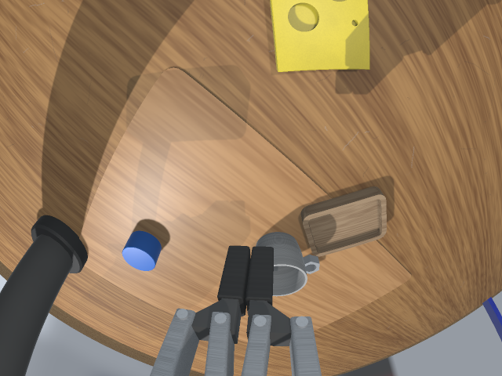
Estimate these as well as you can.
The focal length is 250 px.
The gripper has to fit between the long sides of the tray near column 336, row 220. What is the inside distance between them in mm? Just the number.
47
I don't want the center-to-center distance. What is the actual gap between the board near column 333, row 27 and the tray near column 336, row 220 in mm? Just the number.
104
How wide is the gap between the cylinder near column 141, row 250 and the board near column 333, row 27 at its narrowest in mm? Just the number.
195
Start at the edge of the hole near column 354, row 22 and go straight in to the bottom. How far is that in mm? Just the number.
4
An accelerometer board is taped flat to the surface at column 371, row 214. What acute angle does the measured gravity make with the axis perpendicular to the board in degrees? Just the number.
0
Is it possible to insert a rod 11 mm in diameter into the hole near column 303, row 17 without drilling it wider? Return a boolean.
True
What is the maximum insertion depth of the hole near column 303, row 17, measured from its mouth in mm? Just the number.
7
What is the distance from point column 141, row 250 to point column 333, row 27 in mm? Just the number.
241
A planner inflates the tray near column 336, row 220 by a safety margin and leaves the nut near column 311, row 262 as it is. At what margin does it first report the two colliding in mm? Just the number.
12
